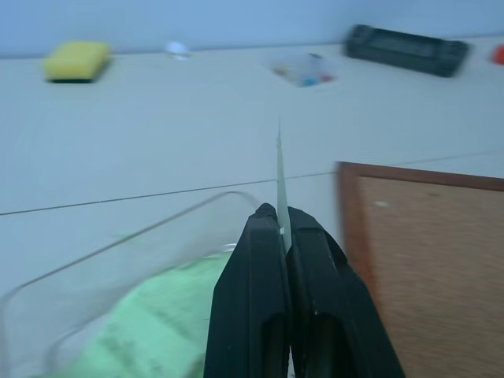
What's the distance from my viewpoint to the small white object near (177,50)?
53.0 cm
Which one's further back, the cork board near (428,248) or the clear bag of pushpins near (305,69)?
the clear bag of pushpins
